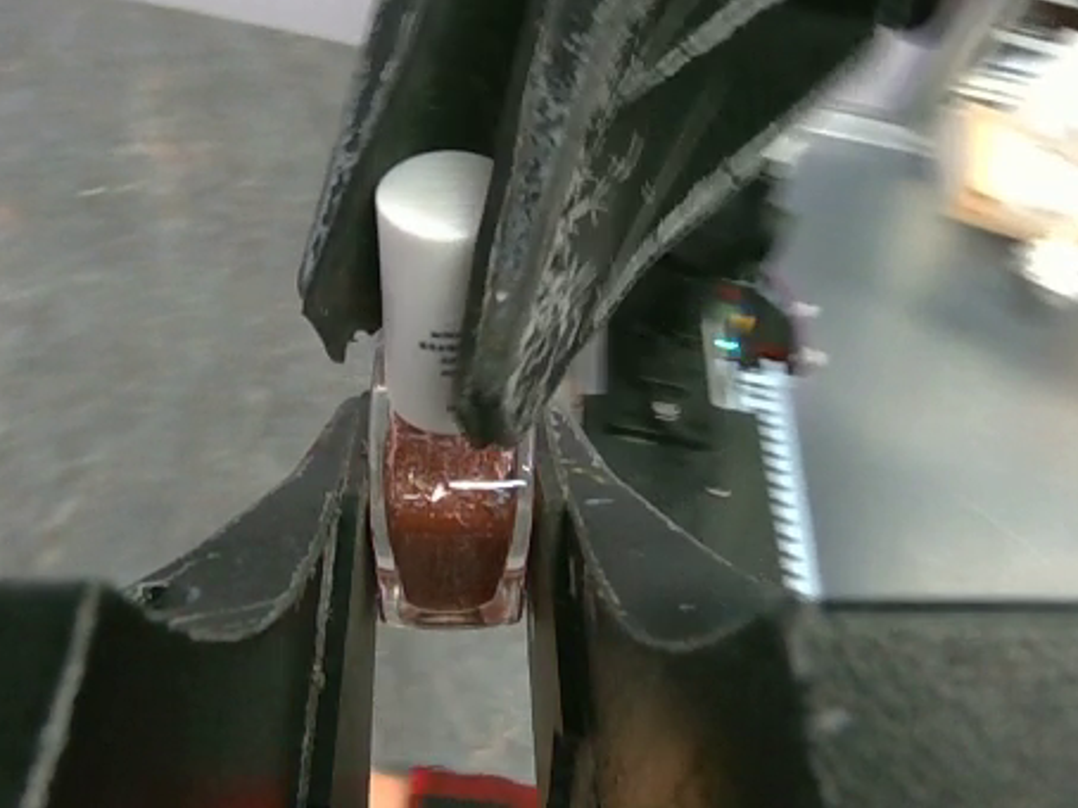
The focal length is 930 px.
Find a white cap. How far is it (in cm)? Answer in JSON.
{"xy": [433, 198], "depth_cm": 9.6}
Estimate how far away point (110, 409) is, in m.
0.49
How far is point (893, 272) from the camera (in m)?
0.68
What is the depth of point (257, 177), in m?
0.64
